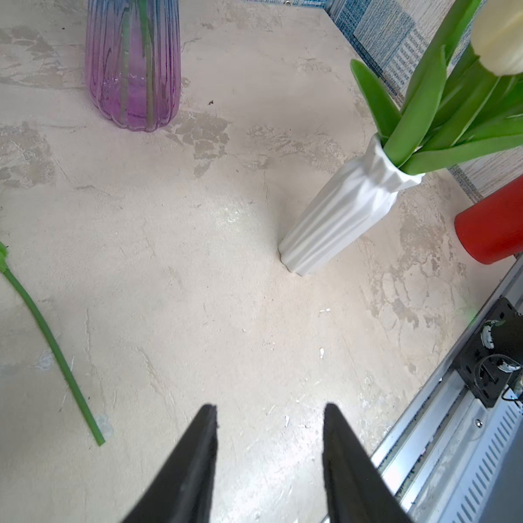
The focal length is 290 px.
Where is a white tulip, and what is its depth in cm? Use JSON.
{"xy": [520, 29], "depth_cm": 12.5}
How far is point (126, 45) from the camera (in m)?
0.287
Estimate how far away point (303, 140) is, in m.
0.493
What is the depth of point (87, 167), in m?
0.326
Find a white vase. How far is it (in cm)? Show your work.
Location: (357, 197)
Opposite edges: (323, 187), (365, 231)
Apparent span = sqrt((365 - 323)^2 + (231 - 187)^2) = 61 px
True span ≈ 5.6 cm
Depth = focal length * true span / apparent span = 290 * 5.6 / 61 = 26.6 cm
